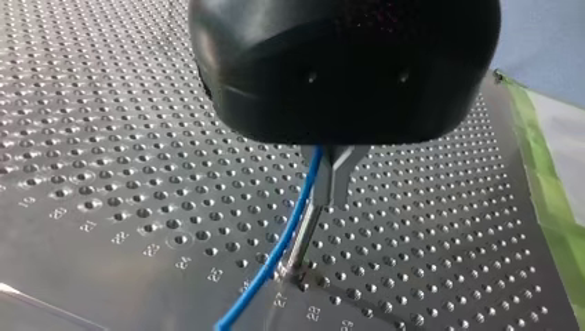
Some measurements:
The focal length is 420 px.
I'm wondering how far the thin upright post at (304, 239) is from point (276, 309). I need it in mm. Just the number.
42
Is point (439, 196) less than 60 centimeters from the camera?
Yes.
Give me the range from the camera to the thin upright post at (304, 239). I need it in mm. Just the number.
240
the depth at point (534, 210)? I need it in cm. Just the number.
40
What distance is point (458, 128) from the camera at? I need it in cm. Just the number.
51
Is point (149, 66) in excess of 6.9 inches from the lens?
Yes.
